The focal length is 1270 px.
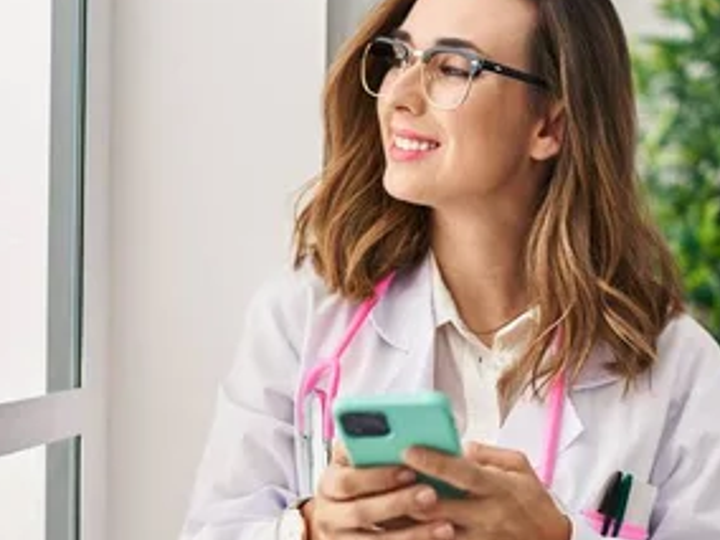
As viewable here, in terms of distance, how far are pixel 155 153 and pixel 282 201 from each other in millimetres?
150

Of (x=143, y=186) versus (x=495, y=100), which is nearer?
(x=495, y=100)

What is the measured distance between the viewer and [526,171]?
1.25m

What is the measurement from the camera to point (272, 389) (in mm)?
1189

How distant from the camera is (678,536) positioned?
44.1 inches

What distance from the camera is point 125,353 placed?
139 cm

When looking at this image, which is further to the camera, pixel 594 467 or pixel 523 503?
pixel 594 467

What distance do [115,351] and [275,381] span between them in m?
0.27

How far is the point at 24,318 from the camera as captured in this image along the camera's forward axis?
1196 mm

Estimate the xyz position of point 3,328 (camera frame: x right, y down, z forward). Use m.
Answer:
(-0.32, 0.05, 1.14)

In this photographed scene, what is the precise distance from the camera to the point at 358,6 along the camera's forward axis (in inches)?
62.1

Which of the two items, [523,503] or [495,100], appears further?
[495,100]

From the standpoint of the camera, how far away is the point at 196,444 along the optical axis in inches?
54.0

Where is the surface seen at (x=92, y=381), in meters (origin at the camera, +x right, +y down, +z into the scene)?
(-0.28, 0.12, 1.34)

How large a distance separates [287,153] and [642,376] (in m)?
0.46

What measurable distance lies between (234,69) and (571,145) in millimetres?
392

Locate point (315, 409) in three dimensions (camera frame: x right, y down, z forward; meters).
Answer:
(-0.04, 0.13, 1.15)

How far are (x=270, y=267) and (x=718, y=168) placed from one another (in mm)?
1816

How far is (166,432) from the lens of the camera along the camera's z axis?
1.38m

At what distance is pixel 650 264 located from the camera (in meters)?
1.23

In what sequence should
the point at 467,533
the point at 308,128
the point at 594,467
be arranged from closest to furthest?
the point at 467,533 → the point at 594,467 → the point at 308,128

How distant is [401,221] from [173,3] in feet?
1.17

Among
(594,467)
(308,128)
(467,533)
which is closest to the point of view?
(467,533)
